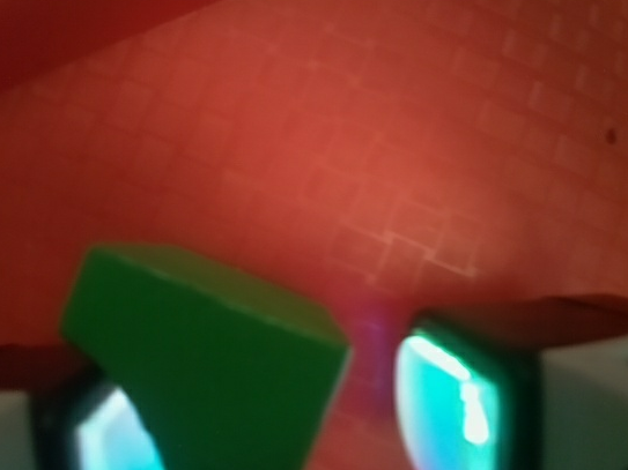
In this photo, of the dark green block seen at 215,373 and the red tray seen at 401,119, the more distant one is the red tray.
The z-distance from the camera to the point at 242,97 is 7 cm.
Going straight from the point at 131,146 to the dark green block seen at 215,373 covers 4 cm.
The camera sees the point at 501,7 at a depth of 7 cm.
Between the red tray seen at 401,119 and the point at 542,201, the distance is 3 cm.
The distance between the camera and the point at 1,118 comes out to 6 cm.
